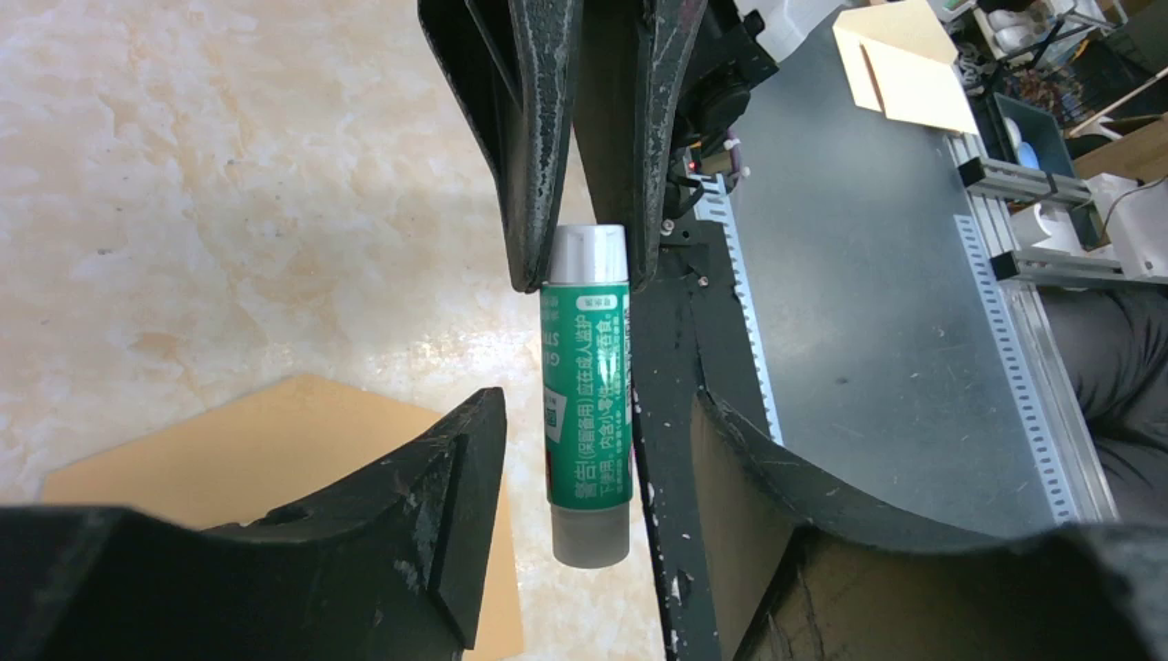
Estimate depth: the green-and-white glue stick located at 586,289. 11.9 cm
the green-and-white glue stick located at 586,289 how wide 1.8 cm
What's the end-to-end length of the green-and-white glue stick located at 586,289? 7.0 cm
